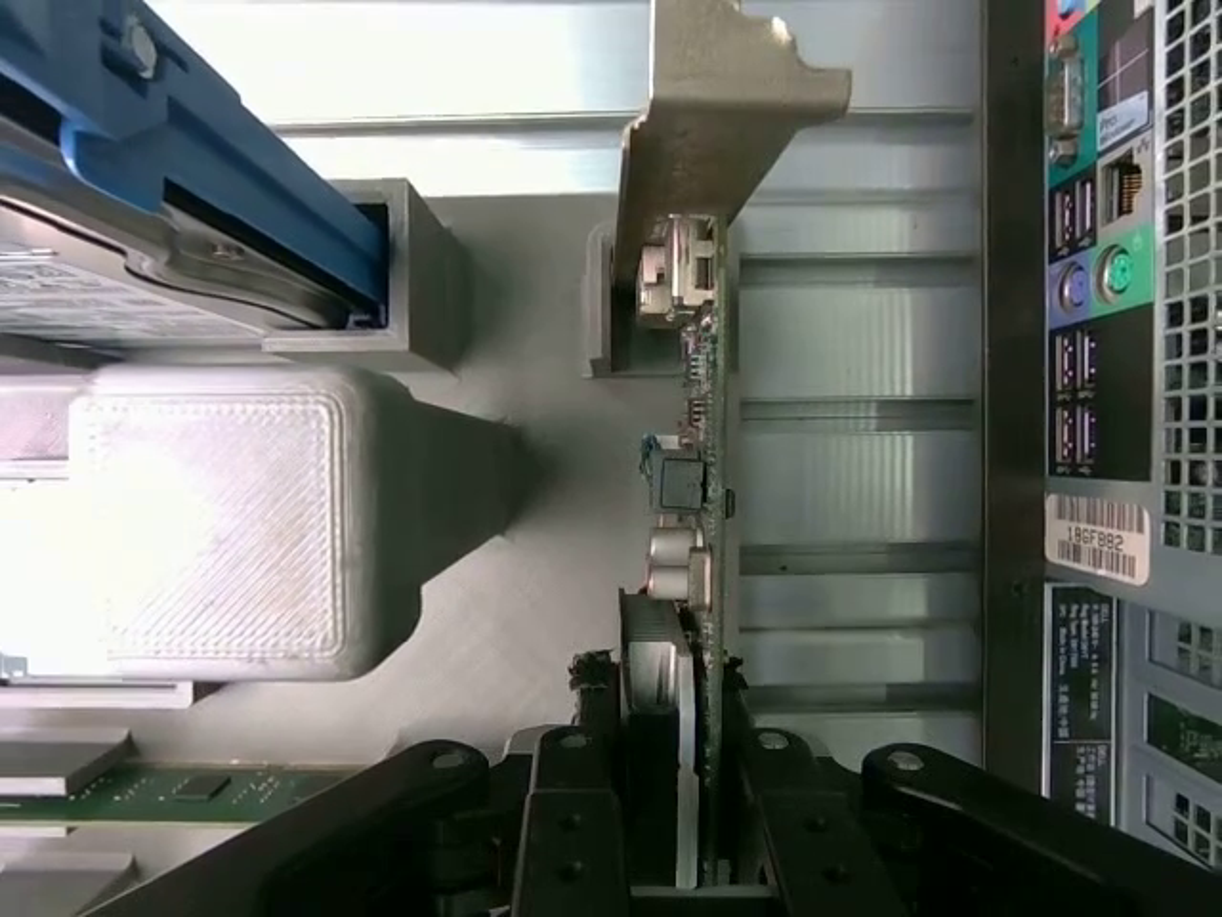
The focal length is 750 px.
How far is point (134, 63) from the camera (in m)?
0.081
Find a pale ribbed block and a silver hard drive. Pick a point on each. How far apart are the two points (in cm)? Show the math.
Pale ribbed block: pixel (212, 518), depth ~ 6.4 cm
Silver hard drive: pixel (115, 268), depth ~ 11.0 cm
Difference in the image plane ~ 5.2 cm
Depth difference = 11.0 - 6.4 = 4.6 cm
Straight-line distance = sqrt(difference in the image plane**2 + depth difference**2) = sqrt(5.2**2 + 4.6**2) = 6.9 cm
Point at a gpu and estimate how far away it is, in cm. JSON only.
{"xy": [686, 480], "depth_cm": 13.0}
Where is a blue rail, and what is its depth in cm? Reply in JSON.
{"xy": [212, 172], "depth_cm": 9.9}
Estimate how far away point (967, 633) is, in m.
0.208
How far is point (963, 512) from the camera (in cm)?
20.7
